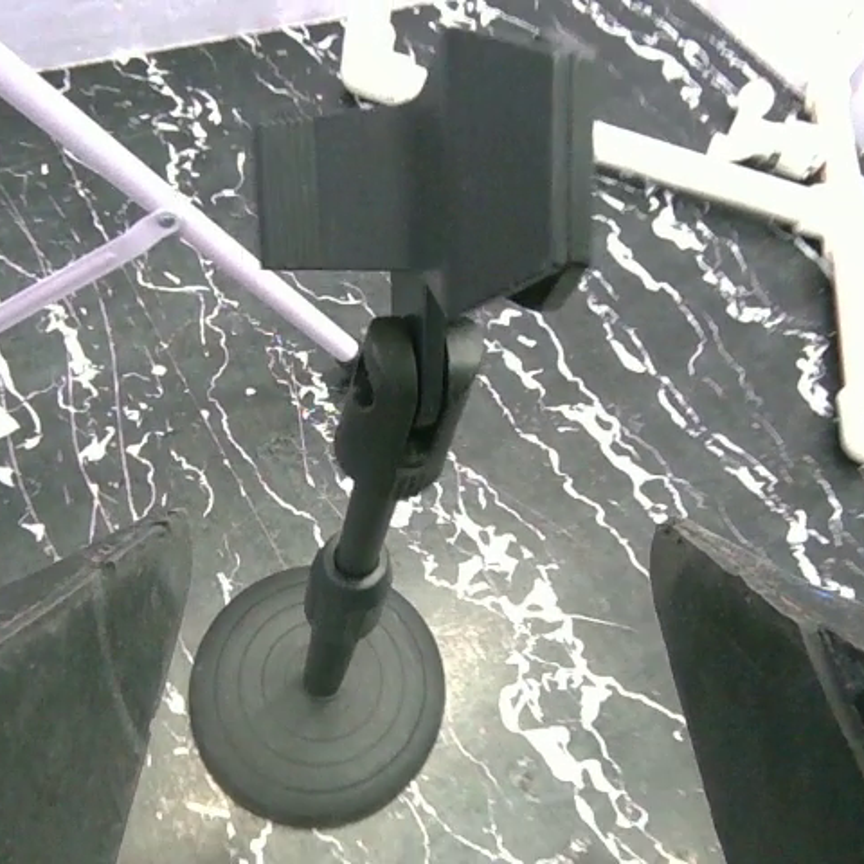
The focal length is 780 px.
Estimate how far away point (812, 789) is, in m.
0.088
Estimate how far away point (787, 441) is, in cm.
46.9
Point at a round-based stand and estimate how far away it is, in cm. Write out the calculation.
Position in the image: (314, 760)
Edge pixels: (194, 668), (437, 735)
Apparent size = sqrt((437 - 194)^2 + (735 - 668)^2) = 252 px
Physical size: about 10.9 cm
Distance = focal length * physical size / apparent size = 780 * 10.9 / 252 = 33.7 cm
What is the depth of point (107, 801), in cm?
11.2
